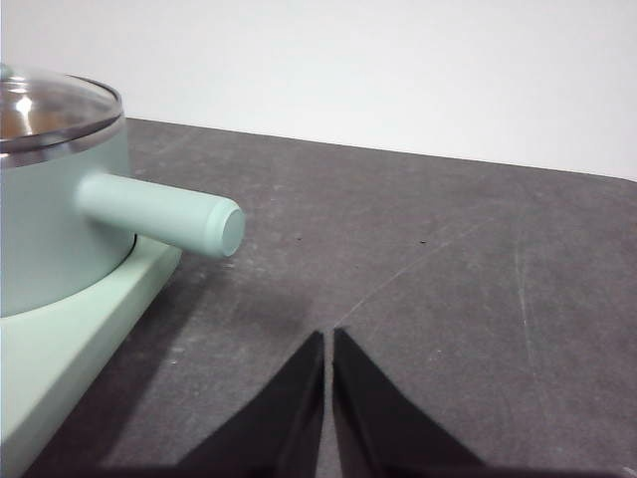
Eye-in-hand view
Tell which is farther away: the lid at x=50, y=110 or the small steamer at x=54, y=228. The lid.
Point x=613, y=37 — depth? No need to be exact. ~61 cm.
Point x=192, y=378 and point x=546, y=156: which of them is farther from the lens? Point x=546, y=156.
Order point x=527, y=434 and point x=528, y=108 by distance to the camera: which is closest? Point x=527, y=434.
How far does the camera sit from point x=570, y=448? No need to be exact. ~26 cm.
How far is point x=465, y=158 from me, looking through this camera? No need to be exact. ~72 cm.
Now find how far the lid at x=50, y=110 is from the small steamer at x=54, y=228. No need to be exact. ~10 cm.
